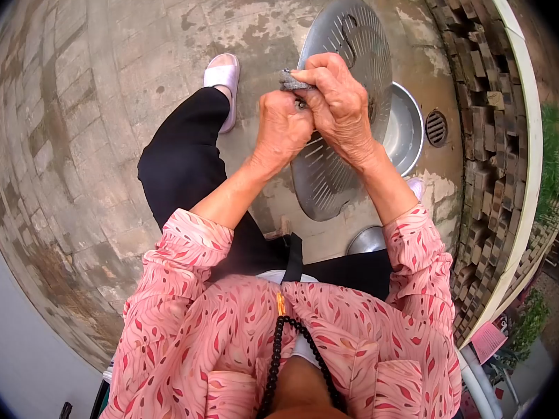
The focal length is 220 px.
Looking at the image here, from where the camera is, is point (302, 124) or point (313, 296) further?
point (313, 296)

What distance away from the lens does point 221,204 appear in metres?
0.239

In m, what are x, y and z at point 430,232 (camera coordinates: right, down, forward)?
(0.201, 0.031, 0.234)

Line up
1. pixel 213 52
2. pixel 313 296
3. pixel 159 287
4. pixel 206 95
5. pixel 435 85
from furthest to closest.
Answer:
1. pixel 435 85
2. pixel 213 52
3. pixel 206 95
4. pixel 313 296
5. pixel 159 287

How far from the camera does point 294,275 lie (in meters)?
0.367

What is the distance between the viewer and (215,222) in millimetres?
242

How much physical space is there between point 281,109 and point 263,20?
0.537m

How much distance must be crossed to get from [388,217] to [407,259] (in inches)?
2.40

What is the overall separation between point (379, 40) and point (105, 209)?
1029mm

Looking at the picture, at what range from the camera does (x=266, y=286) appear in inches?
11.10

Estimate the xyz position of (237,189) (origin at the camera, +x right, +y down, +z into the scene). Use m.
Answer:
(-0.047, -0.023, 0.239)

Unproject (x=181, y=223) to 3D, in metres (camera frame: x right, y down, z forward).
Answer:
(-0.114, 0.016, 0.233)

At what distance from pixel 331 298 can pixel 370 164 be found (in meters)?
0.176

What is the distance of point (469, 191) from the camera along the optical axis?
0.728 metres

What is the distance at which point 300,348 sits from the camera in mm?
186

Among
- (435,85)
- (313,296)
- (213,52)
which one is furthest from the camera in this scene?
(435,85)

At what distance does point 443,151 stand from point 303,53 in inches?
34.05

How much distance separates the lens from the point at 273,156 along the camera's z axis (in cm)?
22.8

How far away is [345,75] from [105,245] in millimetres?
1039

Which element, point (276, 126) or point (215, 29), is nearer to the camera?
point (276, 126)

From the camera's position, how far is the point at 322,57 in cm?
17.8

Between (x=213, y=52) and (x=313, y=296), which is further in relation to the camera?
(x=213, y=52)

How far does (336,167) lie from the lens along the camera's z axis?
14.29 inches
